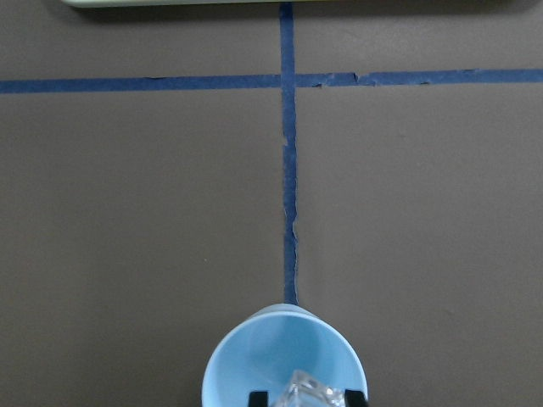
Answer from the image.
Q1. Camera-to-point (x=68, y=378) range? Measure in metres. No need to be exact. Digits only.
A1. 0.27

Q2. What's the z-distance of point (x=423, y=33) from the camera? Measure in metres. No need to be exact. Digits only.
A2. 0.28

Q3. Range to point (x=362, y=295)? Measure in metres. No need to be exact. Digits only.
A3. 0.27

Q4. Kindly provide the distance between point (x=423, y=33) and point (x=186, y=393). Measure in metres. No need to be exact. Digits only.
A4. 0.30

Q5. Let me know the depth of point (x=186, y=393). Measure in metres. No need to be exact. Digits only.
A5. 0.26

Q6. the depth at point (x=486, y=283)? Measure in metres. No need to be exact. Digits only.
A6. 0.27

